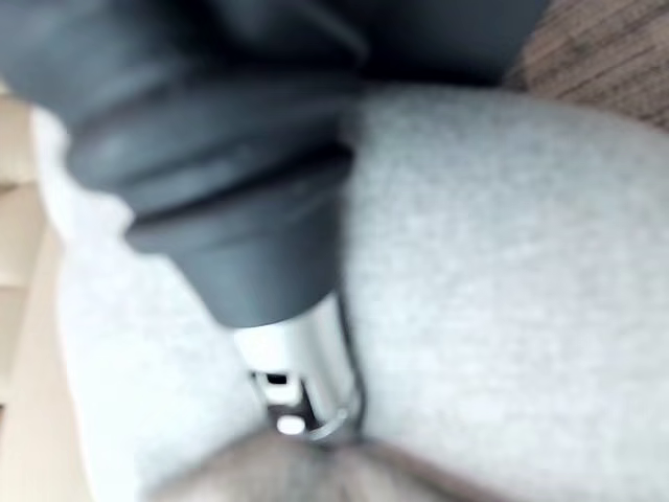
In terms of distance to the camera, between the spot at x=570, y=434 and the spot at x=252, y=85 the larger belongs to the spot at x=570, y=434.
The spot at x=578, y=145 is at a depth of 0.08 m.
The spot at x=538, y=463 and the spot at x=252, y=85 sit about 0.10 m from each other.
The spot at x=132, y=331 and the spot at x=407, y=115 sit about 0.09 m from each other.
